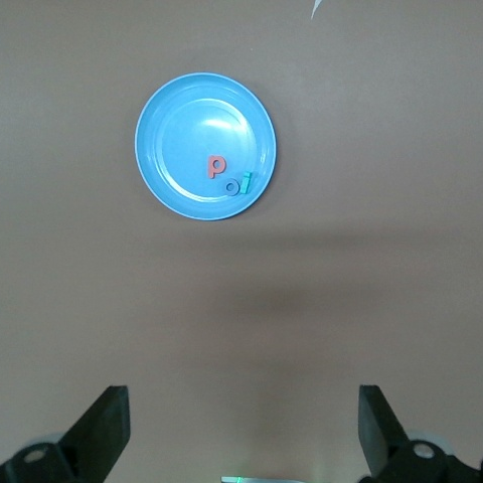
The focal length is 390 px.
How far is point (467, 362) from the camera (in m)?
0.60
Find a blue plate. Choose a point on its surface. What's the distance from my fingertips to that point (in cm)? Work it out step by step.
Where the fingertips would meet: at (245, 393), depth ≈ 16.4 cm
Blue plate: at (204, 136), depth ≈ 55.0 cm
Forward = object depth − fingertip depth = 55.0 − 16.4 = 38.6 cm
Right of the fingertips ≈ -8.1 cm
Down from the fingertips ≈ -21.7 cm
Straight-line distance = √(forward² + right² + down²) = √(38.6² + (-8.1)² + (-21.7)²) = 45.0 cm
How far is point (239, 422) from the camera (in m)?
0.66
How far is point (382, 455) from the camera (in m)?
0.12
